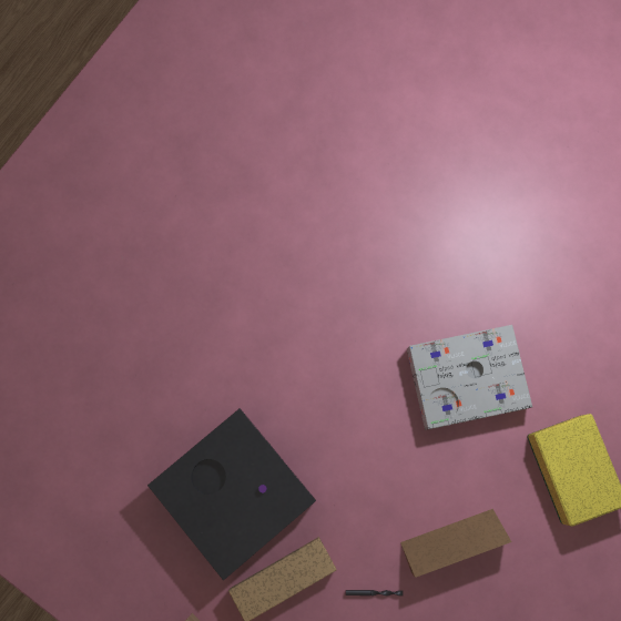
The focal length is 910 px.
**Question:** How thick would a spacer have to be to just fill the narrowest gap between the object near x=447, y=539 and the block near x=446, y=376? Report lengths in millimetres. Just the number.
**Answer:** 105

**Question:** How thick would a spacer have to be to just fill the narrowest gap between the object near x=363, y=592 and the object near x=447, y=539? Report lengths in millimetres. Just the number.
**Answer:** 21

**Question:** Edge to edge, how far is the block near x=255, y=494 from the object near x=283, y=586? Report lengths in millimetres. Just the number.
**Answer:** 13

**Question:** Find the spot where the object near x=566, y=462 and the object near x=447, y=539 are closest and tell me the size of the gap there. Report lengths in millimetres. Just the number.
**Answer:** 68

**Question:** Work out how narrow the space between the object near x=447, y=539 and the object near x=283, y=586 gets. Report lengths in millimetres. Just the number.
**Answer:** 80

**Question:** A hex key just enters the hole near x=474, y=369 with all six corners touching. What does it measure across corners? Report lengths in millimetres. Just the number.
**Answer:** 21

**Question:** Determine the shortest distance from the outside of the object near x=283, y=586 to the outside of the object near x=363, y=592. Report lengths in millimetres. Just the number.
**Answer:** 26

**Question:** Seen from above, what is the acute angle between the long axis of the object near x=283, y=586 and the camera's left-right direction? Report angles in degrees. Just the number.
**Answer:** 29

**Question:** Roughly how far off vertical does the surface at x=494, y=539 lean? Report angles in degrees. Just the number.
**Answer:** 43

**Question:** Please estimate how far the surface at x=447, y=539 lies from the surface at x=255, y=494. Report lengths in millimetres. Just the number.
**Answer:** 227

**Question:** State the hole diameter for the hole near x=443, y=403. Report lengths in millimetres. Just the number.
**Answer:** 37

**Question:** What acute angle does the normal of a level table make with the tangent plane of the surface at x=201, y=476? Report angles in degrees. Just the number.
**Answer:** 90

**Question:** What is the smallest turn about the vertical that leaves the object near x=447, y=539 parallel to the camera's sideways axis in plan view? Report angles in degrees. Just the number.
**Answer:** 19

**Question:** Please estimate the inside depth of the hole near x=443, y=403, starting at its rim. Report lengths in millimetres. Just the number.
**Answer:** 5

